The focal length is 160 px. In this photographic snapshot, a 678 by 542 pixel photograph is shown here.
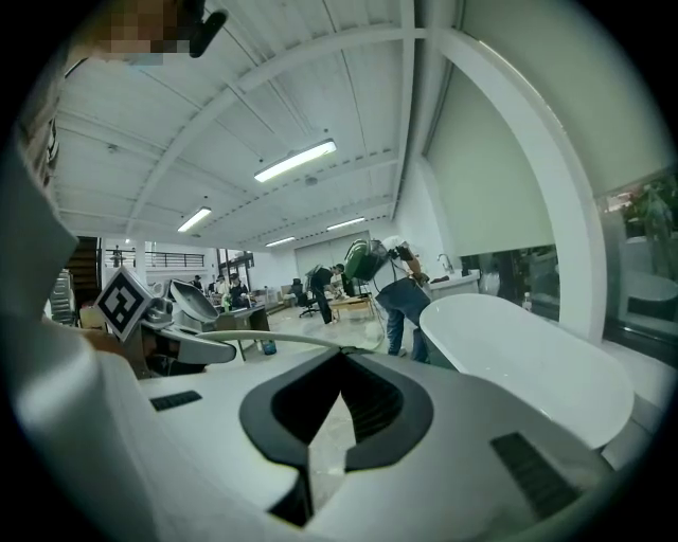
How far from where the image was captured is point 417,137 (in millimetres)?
1664

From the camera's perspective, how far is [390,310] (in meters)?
1.47

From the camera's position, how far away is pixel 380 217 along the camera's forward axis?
15.573ft

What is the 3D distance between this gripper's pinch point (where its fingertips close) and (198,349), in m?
0.18

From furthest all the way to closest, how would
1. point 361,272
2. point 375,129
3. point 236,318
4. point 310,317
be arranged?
1. point 310,317
2. point 236,318
3. point 375,129
4. point 361,272

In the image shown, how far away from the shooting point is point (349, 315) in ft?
12.93

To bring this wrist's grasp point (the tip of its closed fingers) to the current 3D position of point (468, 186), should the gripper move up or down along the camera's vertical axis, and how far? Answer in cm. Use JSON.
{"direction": "up", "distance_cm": 89.2}

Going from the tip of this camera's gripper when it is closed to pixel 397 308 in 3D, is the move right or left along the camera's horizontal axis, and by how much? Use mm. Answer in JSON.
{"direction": "right", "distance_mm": 490}

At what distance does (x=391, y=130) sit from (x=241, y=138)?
2.08 meters

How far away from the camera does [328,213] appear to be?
462.8 cm

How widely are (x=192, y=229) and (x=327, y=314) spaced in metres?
4.31

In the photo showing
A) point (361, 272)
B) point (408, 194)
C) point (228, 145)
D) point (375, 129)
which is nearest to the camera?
point (361, 272)

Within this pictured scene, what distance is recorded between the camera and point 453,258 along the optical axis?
1904 millimetres

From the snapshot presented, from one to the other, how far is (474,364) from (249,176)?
3.66m

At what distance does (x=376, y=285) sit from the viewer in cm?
127.2

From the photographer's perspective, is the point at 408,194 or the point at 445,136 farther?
the point at 408,194

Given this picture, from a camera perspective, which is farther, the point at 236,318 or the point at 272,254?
the point at 272,254

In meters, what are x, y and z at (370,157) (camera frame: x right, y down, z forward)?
(0.532, -1.970, 2.438)

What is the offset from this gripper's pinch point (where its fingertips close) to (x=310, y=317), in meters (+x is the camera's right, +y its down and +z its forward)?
(-0.836, 1.335, 4.423)

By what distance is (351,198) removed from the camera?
13.288ft

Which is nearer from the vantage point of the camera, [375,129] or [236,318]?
[375,129]

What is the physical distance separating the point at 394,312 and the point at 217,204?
3829 millimetres

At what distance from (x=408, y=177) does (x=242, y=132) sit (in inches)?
110.42

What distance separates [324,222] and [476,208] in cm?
394.1

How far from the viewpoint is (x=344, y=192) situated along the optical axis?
3.64 meters

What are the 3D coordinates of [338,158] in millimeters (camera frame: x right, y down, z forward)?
(-23, -1892, 2395)

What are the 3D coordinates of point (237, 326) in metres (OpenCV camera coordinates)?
(-1.638, 0.917, 2.242)
